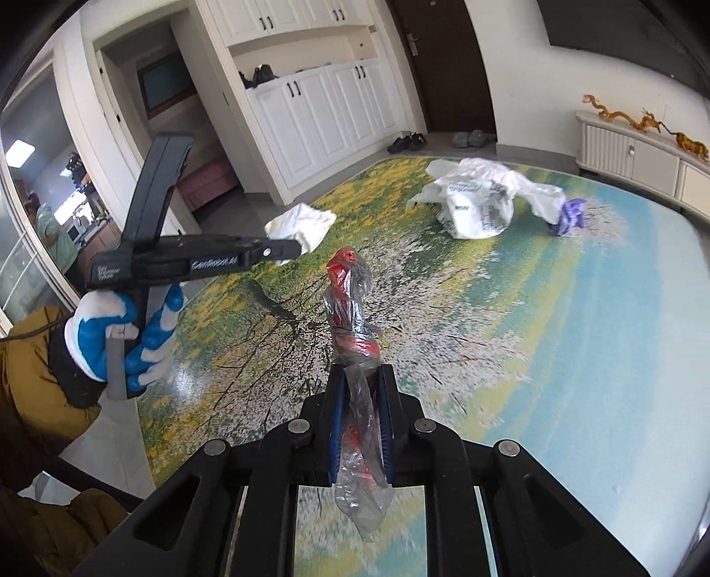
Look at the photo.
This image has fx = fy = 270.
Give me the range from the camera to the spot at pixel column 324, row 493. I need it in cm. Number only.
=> 12.8
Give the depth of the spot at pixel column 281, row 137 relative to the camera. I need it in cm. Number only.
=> 162.8
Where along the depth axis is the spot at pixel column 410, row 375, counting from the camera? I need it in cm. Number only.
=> 16.9
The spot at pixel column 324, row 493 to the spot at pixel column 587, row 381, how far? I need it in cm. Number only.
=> 17.1
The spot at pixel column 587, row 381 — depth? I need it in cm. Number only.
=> 12.0
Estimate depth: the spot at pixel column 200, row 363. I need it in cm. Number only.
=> 24.0
